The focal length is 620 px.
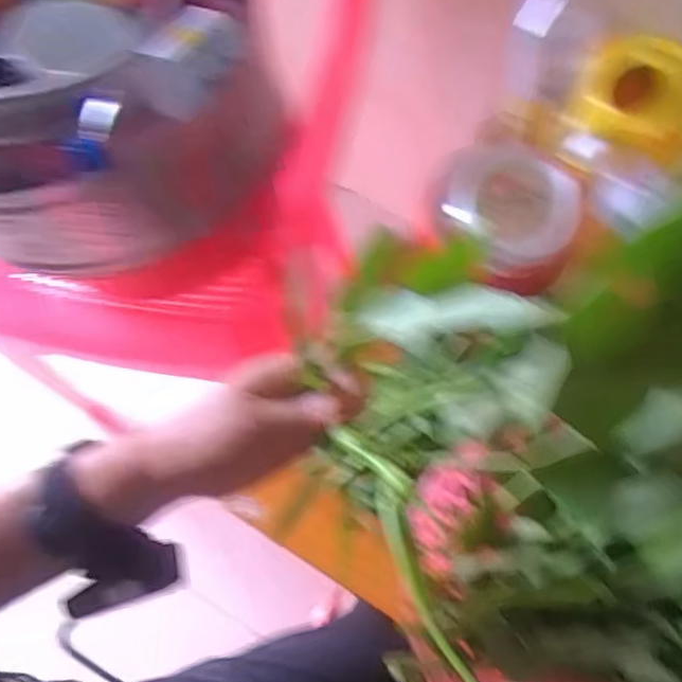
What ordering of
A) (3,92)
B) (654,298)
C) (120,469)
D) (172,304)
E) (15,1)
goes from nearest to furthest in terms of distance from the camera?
(654,298) < (120,469) < (3,92) < (15,1) < (172,304)

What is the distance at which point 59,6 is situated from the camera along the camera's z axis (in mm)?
659

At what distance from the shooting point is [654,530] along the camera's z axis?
15.59 inches

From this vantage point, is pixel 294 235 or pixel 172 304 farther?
pixel 172 304

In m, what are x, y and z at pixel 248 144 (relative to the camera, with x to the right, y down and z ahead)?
(-0.080, -0.181, 0.638)

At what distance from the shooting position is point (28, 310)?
0.805 m

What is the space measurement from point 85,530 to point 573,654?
32.1 centimetres

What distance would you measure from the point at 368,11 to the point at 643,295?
907 millimetres

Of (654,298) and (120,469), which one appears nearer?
(654,298)

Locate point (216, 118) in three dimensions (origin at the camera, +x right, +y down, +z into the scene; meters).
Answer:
(-0.106, -0.199, 0.623)

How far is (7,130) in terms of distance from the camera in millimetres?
597

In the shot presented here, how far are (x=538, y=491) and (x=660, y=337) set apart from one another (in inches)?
11.29

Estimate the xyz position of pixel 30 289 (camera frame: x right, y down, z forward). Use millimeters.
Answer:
(-355, -51, 805)

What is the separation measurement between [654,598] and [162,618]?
2.541ft

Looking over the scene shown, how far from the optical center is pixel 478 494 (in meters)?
0.455

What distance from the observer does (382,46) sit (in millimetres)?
996

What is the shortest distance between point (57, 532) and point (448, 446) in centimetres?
26.5

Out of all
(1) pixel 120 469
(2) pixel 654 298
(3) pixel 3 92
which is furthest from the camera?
(3) pixel 3 92

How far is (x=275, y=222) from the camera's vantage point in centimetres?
69.8

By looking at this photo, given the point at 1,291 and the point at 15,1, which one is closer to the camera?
the point at 15,1

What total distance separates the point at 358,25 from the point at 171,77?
1.463ft

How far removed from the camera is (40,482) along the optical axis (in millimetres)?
385

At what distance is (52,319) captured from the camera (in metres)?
0.806
